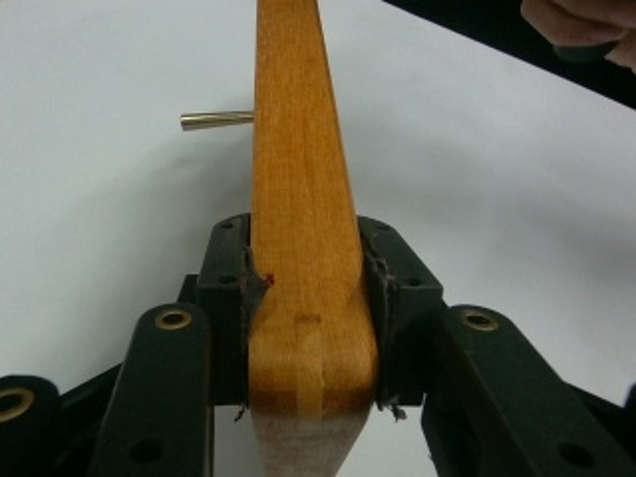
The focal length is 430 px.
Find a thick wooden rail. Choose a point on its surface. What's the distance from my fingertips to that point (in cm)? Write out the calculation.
Where the fingertips would meet: at (299, 246), depth ≈ 11.2 cm
Thick wooden rail: at (311, 342), depth ≈ 7.2 cm
Ahead = object depth − fingertip depth = 7.2 − 11.2 = -4.0 cm
Right of the fingertips ≈ -0.1 cm
Down from the fingertips ≈ 1.5 cm
Distance = √(ahead² + right² + down²) = √((-4.0)² + (-0.1)² + 1.5²) = 4.3 cm
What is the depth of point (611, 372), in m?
0.217
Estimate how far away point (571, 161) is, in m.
0.328
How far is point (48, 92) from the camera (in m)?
0.279
